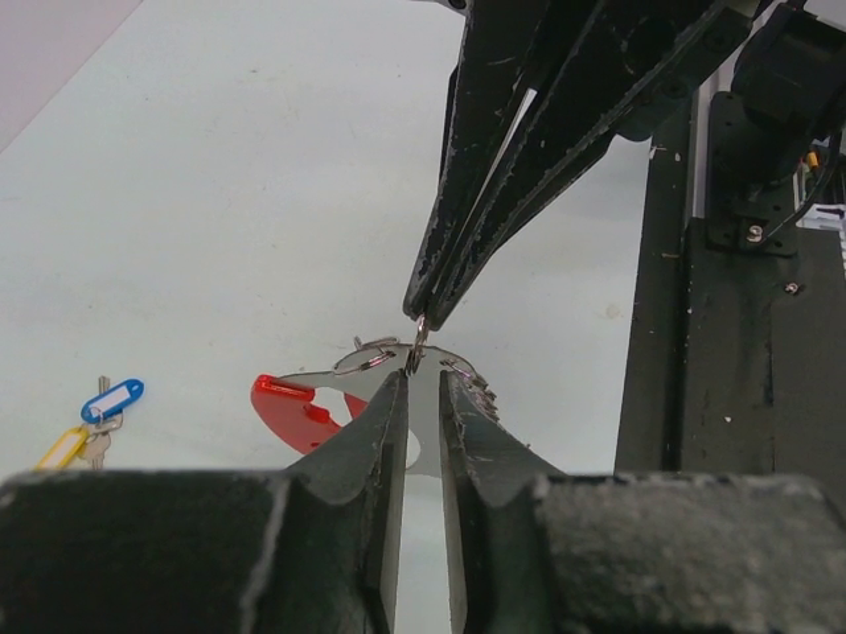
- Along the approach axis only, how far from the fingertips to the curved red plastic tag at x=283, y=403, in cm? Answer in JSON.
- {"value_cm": 1.4}
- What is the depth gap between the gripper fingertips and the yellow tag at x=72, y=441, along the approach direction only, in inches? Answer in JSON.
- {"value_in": 4.0}
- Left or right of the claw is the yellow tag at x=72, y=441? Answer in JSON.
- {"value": "left"}
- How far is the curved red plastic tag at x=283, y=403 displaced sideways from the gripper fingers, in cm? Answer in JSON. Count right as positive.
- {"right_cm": -5.0}
